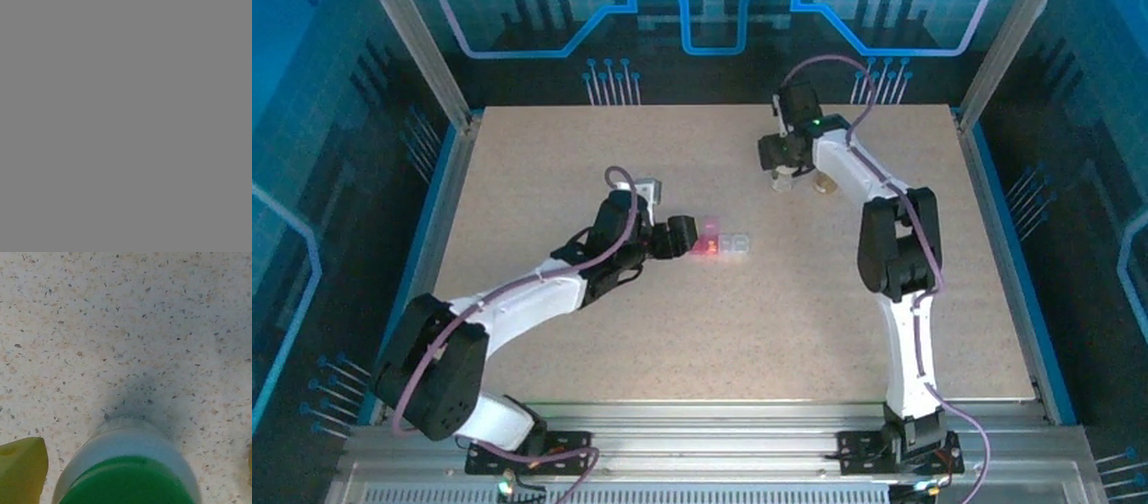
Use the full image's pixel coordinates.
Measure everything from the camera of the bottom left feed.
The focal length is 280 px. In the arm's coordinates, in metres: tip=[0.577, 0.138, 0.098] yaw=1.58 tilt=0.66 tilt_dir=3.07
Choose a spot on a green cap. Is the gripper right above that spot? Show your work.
Green cap: at (125, 489)
Where the gripper would land: (147, 450)
Error right in the picture ≈ -0.008 m
Error up in the picture ≈ -0.008 m
Picture right, in the arm's axes = (cos(yaw), sin(yaw)) = (cos(1.58), sin(1.58)) = (-0.009, 1.000)
Picture up, in the arm's axes = (-sin(yaw), cos(yaw)) = (-1.000, -0.009)
Move = error right * picture right + error up * picture up = -0.008 * (-0.009, 1.000) + (-0.008) * (-1.000, -0.009) = (0.008, -0.008) m
Goal = tip + move = (0.577, 0.138) + (0.008, -0.008) = (0.585, 0.130) m
Distance to move = sqrt(0.008^2 + (-0.008)^2) = 0.011 m
Lined up (within 0.02 m)? 0.011 < 0.02, so yes
